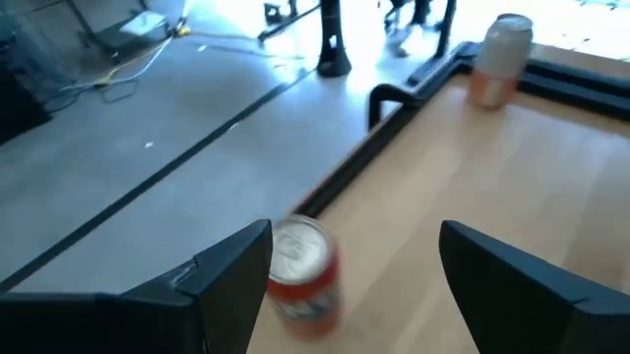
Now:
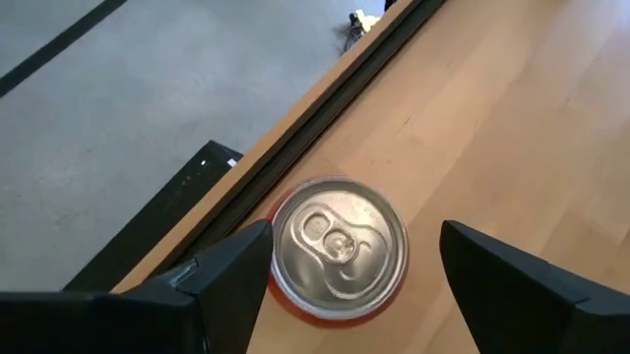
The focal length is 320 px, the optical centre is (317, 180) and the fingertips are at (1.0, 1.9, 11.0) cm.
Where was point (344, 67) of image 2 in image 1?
[335, 168]
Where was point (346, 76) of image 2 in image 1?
[336, 174]
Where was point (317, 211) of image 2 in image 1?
[287, 235]
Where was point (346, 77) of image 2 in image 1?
[336, 175]
